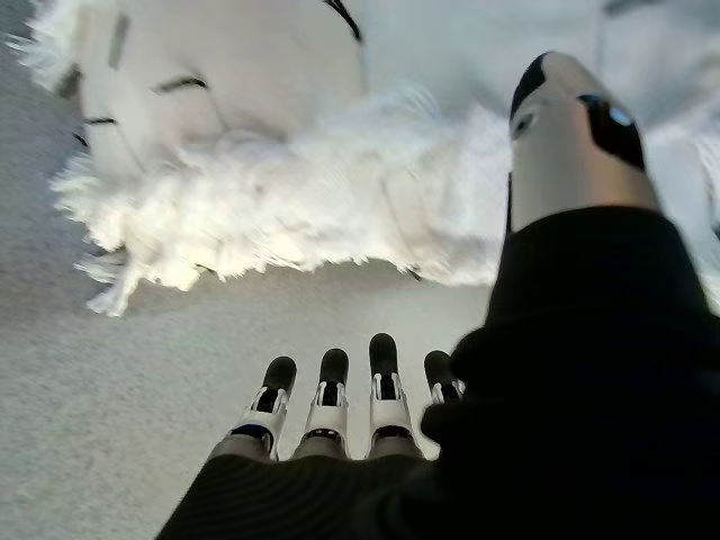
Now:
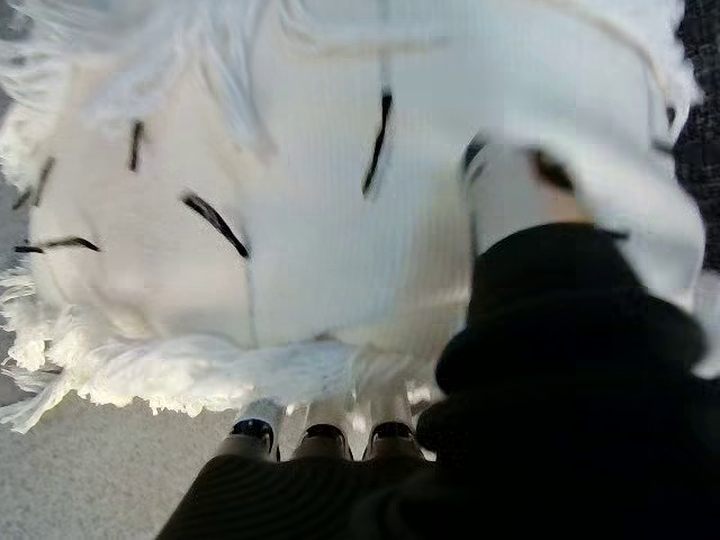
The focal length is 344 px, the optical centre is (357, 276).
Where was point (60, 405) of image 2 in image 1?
[136, 290]
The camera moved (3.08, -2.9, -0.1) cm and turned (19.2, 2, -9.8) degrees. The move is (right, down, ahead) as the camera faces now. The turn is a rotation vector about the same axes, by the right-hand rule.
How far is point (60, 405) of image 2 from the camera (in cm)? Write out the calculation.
Match in image 1: (136, 290)
Lens distortion: small
With the camera's turn undone = (136, 290) rotated by (-19.2, -2, 9.8) degrees = (97, 369)
Disparity in x = 97 − 60 = 37 px
Pixels from centre = 97 − 357 = -260 px
Depth = (focal length × move right − pixels from centre × move ahead) ÷ disparity = (344 × 3.08 − (-260) × (-0.1)) ÷ 37 = (1059.52 − 26) ÷ 37 = 1033.52 ÷ 37 = 27.9 cm
